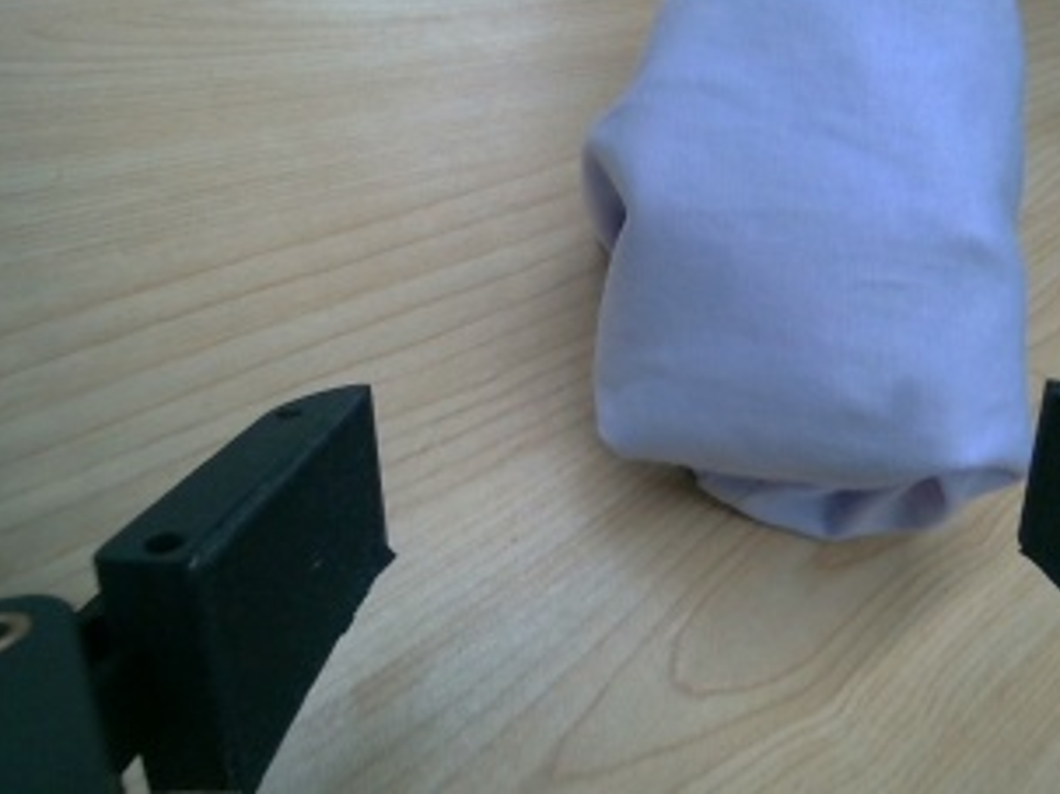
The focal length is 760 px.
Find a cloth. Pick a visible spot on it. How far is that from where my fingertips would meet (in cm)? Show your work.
Where the fingertips would meet: pixel (692, 417), depth ≈ 11.2 cm
Cloth: pixel (806, 155), depth ≈ 13.0 cm
Forward = object depth − fingertip depth = 13.0 − 11.2 = 1.8 cm
Right of the fingertips ≈ 2.1 cm
Down from the fingertips ≈ -4.4 cm
Straight-line distance = √(forward² + right² + down²) = √(1.8² + 2.1² + (-4.4)²) = 5.2 cm
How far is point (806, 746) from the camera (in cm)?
14.0
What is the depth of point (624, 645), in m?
0.14
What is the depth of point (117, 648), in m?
0.06
